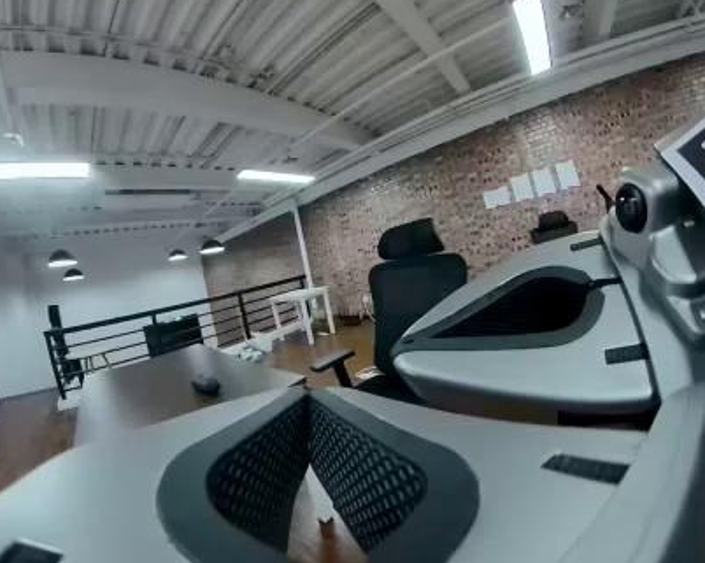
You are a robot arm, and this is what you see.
[INFO] pixel (x=137, y=399) to pixel (x=253, y=263) straight line (m): 5.69
[INFO] depth of pixel (x=462, y=106) (m): 2.77
[INFO] pixel (x=137, y=399) depth (m): 0.85
[INFO] camera-to-pixel (x=255, y=239) distance (m): 5.98
[INFO] estimated 3D distance, pixel (x=148, y=216) to pixel (x=421, y=37) (m): 5.50
